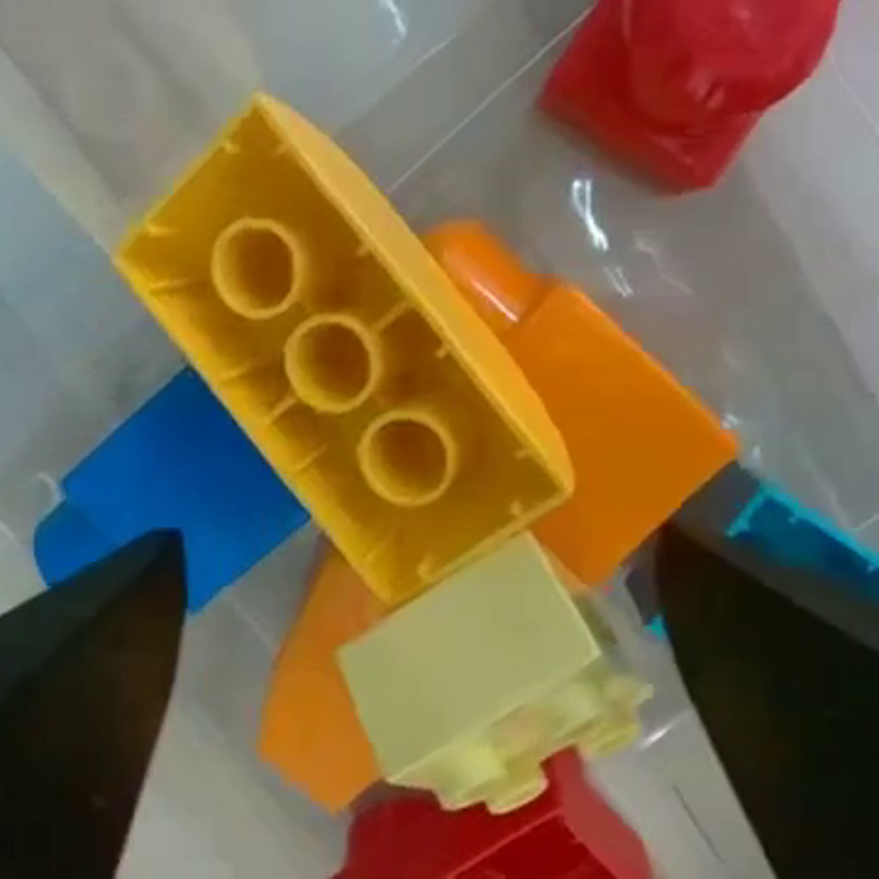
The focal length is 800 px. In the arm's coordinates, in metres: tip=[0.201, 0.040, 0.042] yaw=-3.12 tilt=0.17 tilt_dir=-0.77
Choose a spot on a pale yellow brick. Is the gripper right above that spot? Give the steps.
Pale yellow brick: pixel (489, 672)
Where the gripper would land: (442, 567)
Error right in the image ≈ 0.007 m
Error up in the image ≈ -0.012 m
Image right, in the arm's axes = (cos(yaw), sin(yaw)) = (cos(-3.12), sin(-3.12)) = (-1.000, -0.022)
Image up, in the arm's axes = (-sin(yaw), cos(yaw)) = (0.022, -1.000)
Move = error right × image right + error up × image up = 0.007 × (-1.000, -0.022) + (-0.012) × (0.022, -1.000) = (-0.007, 0.012) m
Goal = tip + move = (0.201, 0.040) + (-0.007, 0.012) = (0.194, 0.052) m
Length of the move = √((-0.007)² + 0.012²) = 0.014 m
Lined up (within 0.02 m)? 0.014 < 0.02, so yes
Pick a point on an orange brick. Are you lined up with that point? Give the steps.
Orange brick: pixel (601, 401)
Where the gripper would land: (442, 567)
Error right in the image ≈ 0.023 m
Error up in the image ≈ 0.019 m
Image right, in the arm's axes = (cos(yaw), sin(yaw)) = (cos(-3.12), sin(-3.12)) = (-1.000, -0.022)
Image up, in the arm's axes = (-sin(yaw), cos(yaw)) = (0.022, -1.000)
Move = error right × image right + error up × image up = 0.023 × (-1.000, -0.022) + 0.019 × (0.022, -1.000) = (-0.023, -0.020) m
Goal = tip + move = (0.201, 0.040) + (-0.023, -0.020) = (0.178, 0.020) m
Length of the move = √((-0.023)² + (-0.020)²) = 0.030 m
Lined up (within 0.02 m)? 0.030 ≥ 0.02, so no
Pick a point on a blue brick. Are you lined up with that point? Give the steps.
Blue brick: pixel (184, 467)
Where the gripper would land: (442, 567)
Error right in the image ≈ -0.042 m
Error up in the image ≈ 0.008 m
Image right, in the arm's axes = (cos(yaw), sin(yaw)) = (cos(-3.12), sin(-3.12)) = (-1.000, -0.022)
Image up, in the arm's axes = (-sin(yaw), cos(yaw)) = (0.022, -1.000)
Move = error right × image right + error up × image up = -0.042 × (-1.000, -0.022) + 0.008 × (0.022, -1.000) = (0.042, -0.007) m
Goal = tip + move = (0.201, 0.040) + (0.042, -0.007) = (0.243, 0.033) m
Length of the move = √(0.042² + (-0.007)²) = 0.043 m
Lined up (within 0.02 m)? 0.043 ≥ 0.02, so no
